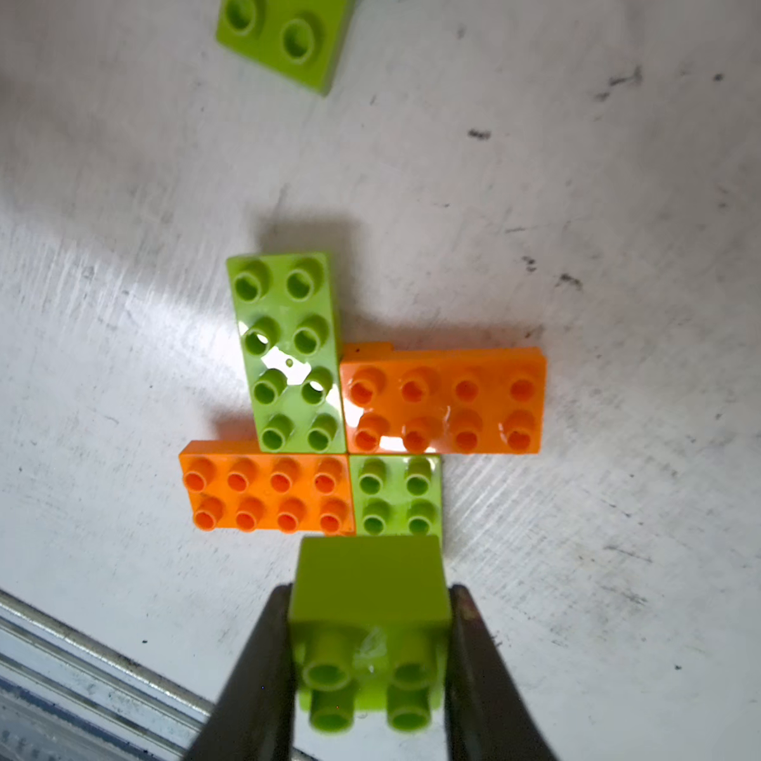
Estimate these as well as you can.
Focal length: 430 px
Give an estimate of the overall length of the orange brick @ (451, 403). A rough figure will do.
6 cm
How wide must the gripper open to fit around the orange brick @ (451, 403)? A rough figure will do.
3 cm
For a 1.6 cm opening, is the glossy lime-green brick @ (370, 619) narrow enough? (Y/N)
N
